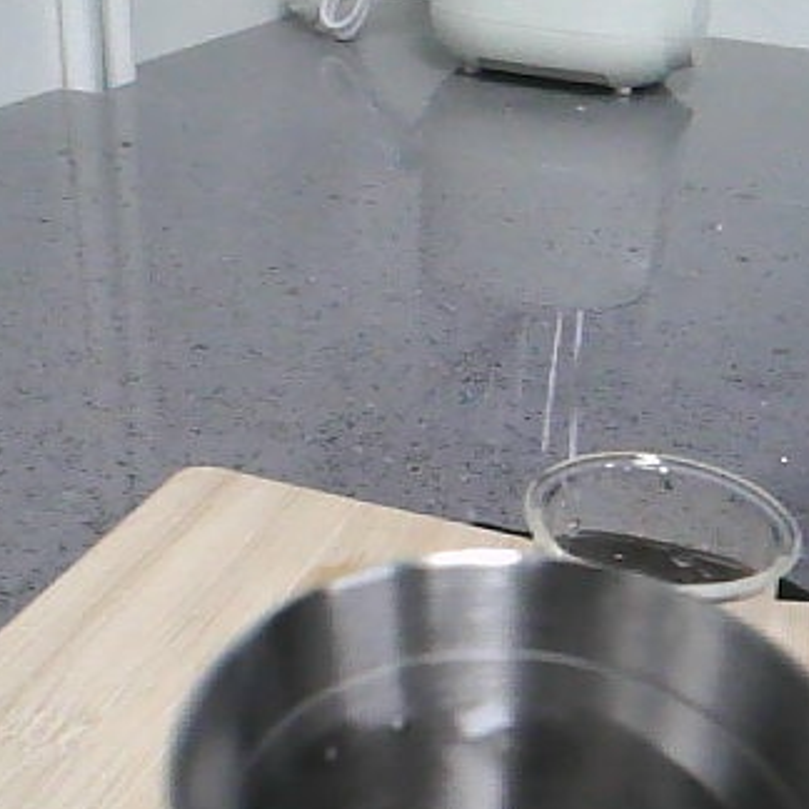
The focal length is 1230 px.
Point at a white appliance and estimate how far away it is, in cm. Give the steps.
Position in the image: (620, 38)
Endpoints: (440, 39), (697, 39)
Size in pixels = 697 − 440 = 257 px
Physical size ≈ 19.7 cm
Distance = focal length × physical size ÷ size in pixels = 1230 × 19.7 ÷ 257 = 94.3 cm
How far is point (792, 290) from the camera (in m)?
0.590
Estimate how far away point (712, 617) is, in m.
0.102
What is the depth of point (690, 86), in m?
1.020
